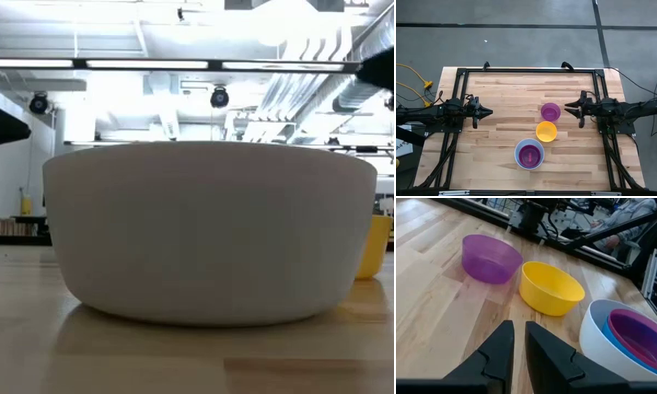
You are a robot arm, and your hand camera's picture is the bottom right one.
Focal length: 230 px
> At what distance from the camera does the purple-pink bowl @ (648, 340) appear?
40.6 cm
> What's the distance to the surface at (453, 261) from the camera position?
42.6 cm
> From the camera's viewpoint, is the surface at (461, 208) closer in than the surface at (499, 309)? Return a boolean.
False
> between the surface at (471, 240) and the surface at (406, 210) which is further from camera
The surface at (406, 210)
> The surface at (521, 250) — depth?
64.6 cm
> How far from the camera would you say the surface at (610, 289) is?
67.8 cm
> How far from the surface at (499, 309) is the purple-pink bowl @ (648, 340)?
25.2 cm
